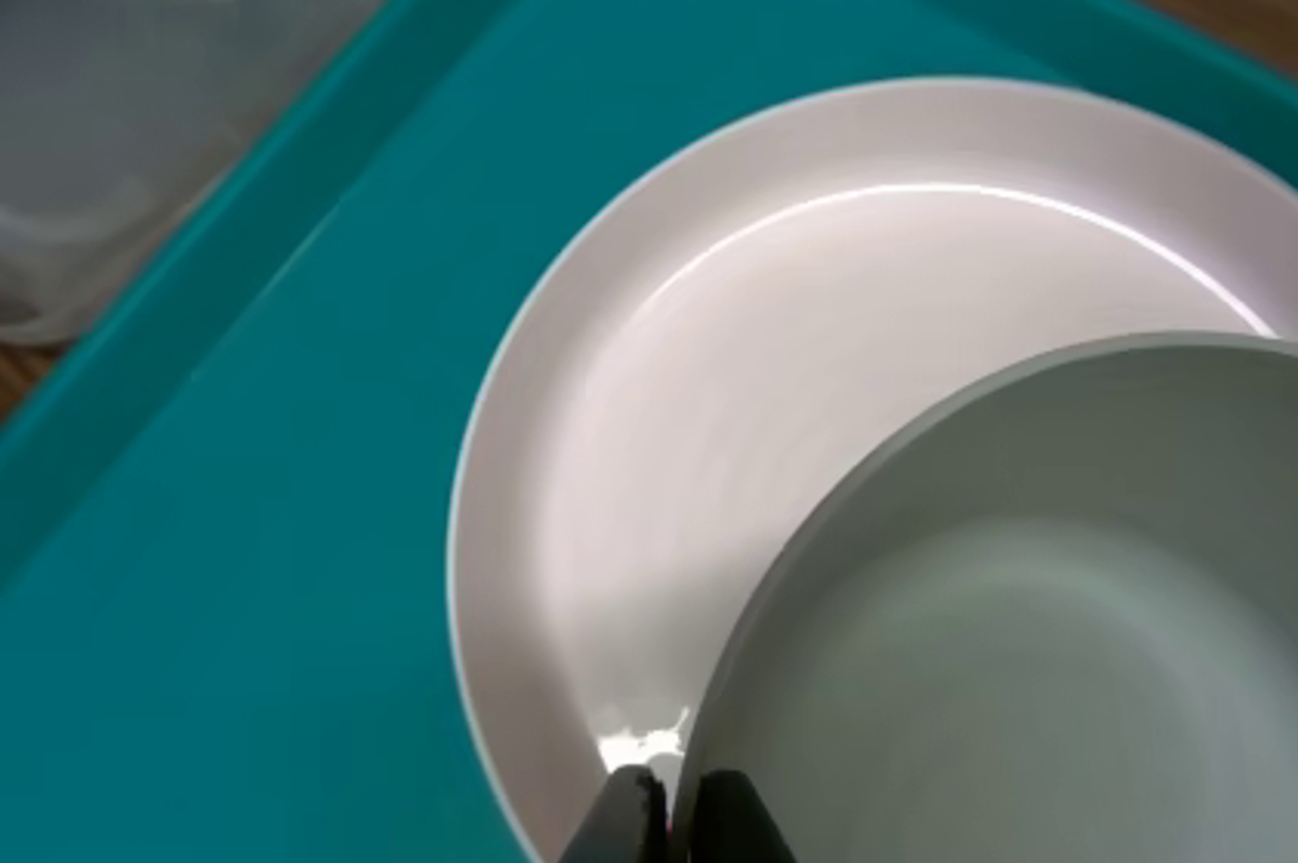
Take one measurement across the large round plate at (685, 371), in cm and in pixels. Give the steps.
Real size: about 17.6 cm
Edge pixels: (447, 592), (1276, 180)
Size in the image = sqrt((1276 - 447)^2 + (592 - 180)^2) = 926 px
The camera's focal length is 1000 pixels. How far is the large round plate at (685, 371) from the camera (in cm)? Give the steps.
Distance = focal length * real size / size in the image = 1000 * 17.6 / 926 = 19.0 cm
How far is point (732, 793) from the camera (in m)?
0.087
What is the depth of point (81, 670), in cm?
20.3
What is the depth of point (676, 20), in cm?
23.6
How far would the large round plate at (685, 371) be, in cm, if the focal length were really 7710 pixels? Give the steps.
Distance = focal length * real size / size in the image = 7710 * 17.6 / 926 = 146.5 cm
